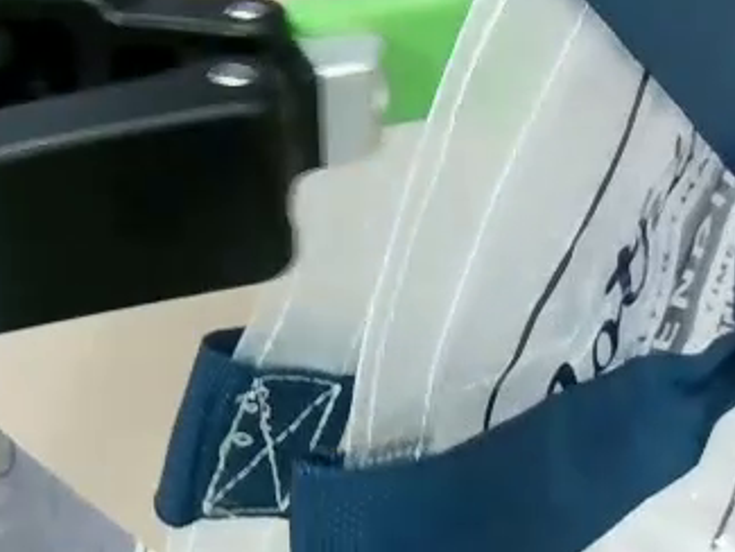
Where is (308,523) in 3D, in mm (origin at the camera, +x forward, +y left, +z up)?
(117, 9, -36)

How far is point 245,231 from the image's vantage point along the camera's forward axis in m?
0.110

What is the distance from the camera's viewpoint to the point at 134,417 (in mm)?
539

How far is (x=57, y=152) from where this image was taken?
9.6 centimetres

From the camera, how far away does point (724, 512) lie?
324 millimetres

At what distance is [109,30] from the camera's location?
0.116m

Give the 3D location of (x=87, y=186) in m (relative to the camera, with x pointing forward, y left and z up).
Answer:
(0.100, 0.035, 0.012)

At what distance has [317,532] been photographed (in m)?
0.117

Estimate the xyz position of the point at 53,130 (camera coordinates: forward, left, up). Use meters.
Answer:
(0.097, 0.039, 0.019)

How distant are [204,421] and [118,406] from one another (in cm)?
44.9

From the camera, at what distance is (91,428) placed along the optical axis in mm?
566

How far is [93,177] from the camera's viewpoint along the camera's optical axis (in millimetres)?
99

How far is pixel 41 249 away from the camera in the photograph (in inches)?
4.04
